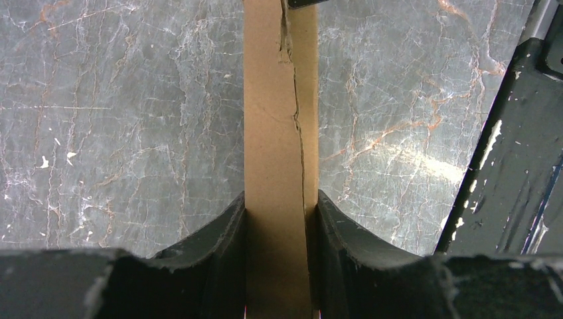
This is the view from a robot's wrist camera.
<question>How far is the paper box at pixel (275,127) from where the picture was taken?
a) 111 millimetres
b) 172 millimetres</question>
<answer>a</answer>
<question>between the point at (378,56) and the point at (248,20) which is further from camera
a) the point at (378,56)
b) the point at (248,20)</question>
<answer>a</answer>
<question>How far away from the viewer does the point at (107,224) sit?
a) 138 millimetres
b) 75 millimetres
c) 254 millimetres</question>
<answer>c</answer>
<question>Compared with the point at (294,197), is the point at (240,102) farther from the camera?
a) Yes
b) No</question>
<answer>a</answer>
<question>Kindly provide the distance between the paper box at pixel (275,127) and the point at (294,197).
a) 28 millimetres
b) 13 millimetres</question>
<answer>a</answer>
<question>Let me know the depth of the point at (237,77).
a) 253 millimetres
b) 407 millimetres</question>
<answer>a</answer>
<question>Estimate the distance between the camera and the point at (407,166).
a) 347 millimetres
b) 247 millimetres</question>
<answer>b</answer>
